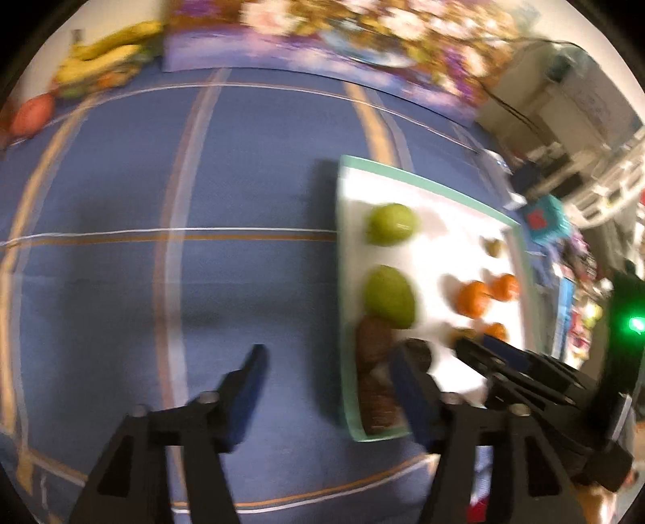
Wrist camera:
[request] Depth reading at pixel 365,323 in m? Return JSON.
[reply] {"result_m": 0.157}
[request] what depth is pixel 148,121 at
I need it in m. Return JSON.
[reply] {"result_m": 0.178}
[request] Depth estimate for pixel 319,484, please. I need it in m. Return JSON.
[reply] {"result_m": 0.140}
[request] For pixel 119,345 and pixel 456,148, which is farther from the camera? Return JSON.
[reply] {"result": "pixel 456,148"}
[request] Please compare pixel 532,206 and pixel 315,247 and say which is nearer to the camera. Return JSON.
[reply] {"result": "pixel 315,247"}
